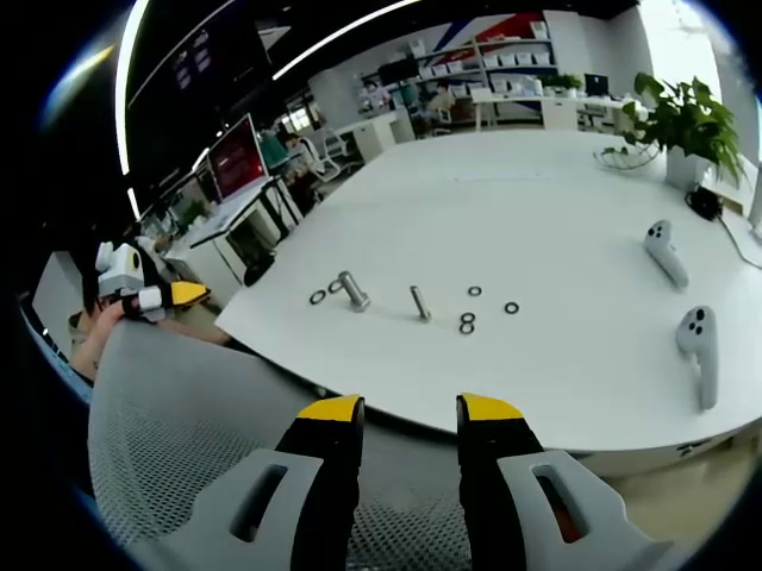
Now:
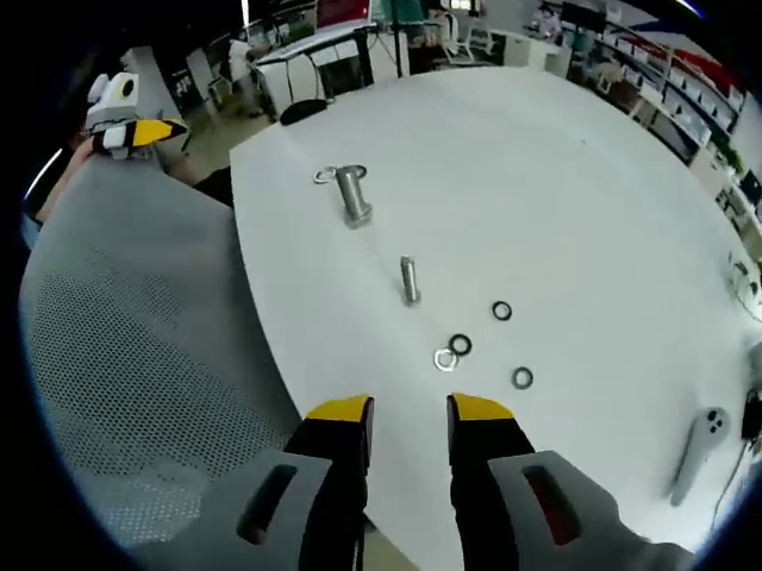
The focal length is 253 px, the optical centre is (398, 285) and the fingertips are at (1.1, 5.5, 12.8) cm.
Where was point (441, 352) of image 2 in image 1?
[461, 327]
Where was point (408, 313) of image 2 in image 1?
[428, 325]
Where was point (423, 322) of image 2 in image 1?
[439, 324]
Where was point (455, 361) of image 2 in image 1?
[470, 326]
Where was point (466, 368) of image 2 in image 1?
[478, 325]
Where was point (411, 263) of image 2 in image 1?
[417, 288]
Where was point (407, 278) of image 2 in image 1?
[418, 300]
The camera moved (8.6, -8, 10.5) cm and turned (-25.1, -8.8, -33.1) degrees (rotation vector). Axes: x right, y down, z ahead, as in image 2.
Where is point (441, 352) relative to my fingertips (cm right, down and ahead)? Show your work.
Same point in image 1: (461, 327)
Lens distortion: small
Corrected for the turn = (461, 327) rotated by (25.1, 8.8, 33.1) degrees = (499, 261)
Parallax in y = 261 - 352 = -91 px
Pixels from centre = 261 - 285 = -24 px
Depth = (focal length * move down - pixels from centre * move ahead) / parallax = (253 * (-8) - (-24) * 10.5) / (-91) = (-2024 - (-252)) / (-91) = -1772 / (-91) = 19.5 cm
Right of the camera: about 3.5 cm
Down from the camera: about 5.4 cm
From the fingertips = (right, down, depth) - fingertips = (3.5, 5.4, 19.5) - (1.1, 5.5, 12.8) = (2.4, -0.1, 6.7) cm
Is that point where the fingertips would close? no
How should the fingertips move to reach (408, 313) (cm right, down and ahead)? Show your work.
Same point in image 1: (428, 325)
Lens distortion: small
Corrected for the turn = (428, 325) rotated by (25.1, 8.8, 33.1) degrees = (472, 240)
Parallax in y = 240 - 313 = -73 px
Pixels from centre = 240 - 285 = -45 px
Depth = (focal length * move down - pixels from centre * move ahead) / parallax = (253 * (-8) - (-45) * 10.5) / (-73) = (-2024 - (-472.5)) / (-73) = -1551.5 / (-73) = 21.3 cm
Right of the camera = (x - centre x) * depth / focal length = (408 - 398) * 21.3 / 253 = 0.8 cm
Down from the camera = (y - centre y) * depth / focal length = (313 - 285) * 21.3 / 253 = 2.4 cm
From the fingertips = (right, down, depth) - fingertips = (0.8, 2.4, 21.3) - (1.1, 5.5, 12.8) = (-0.3, -3.1, 8.5) cm
Is that point where the fingertips would close? no
